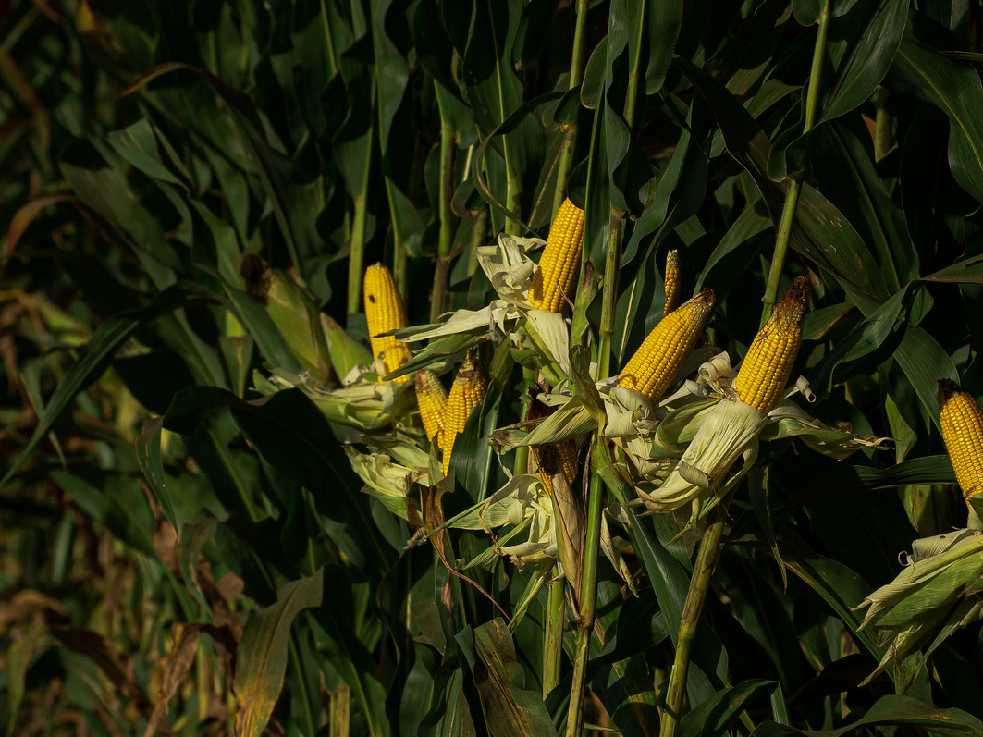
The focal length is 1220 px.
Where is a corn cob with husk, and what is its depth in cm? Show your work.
Pixel: (739, 407)
Opposite edges: (669, 509), (807, 278)
Apparent size = sqrt((807 - 669)^2 + (509 - 278)^2) = 269 px
Real size ≈ 24.6 cm
Distance from the camera = focal length * real size / apparent size = 1220 * 24.6 / 269 = 111.6 cm
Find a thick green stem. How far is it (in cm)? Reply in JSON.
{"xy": [805, 127], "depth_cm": 119.3}
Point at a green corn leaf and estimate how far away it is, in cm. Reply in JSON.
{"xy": [957, 110], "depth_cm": 117.8}
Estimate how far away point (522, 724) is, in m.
1.248
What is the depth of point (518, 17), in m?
1.347
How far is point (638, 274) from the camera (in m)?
1.254
